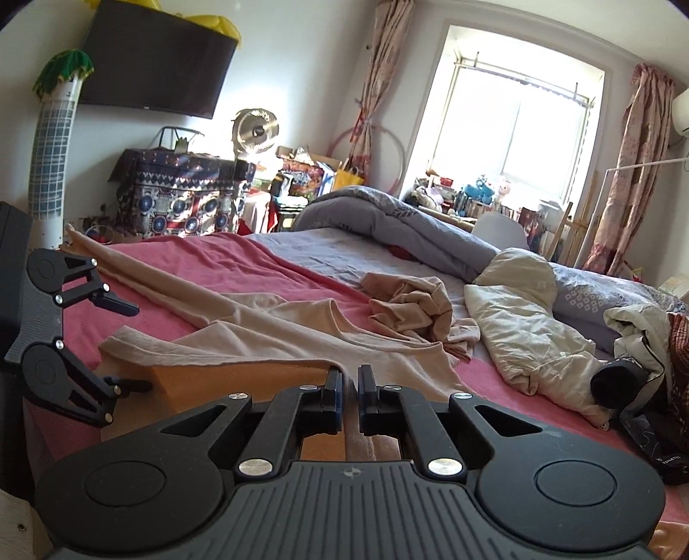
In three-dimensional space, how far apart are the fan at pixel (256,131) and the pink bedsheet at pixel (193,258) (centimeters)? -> 115.7
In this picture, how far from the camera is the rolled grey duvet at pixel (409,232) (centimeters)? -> 113.9
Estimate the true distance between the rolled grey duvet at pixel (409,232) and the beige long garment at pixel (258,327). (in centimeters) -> 84.1
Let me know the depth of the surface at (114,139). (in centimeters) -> 110.7
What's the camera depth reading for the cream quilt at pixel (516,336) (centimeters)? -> 62.8
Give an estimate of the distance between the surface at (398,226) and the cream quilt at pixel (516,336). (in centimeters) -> 65.2
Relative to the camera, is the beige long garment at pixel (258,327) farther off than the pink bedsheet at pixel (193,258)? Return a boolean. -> false
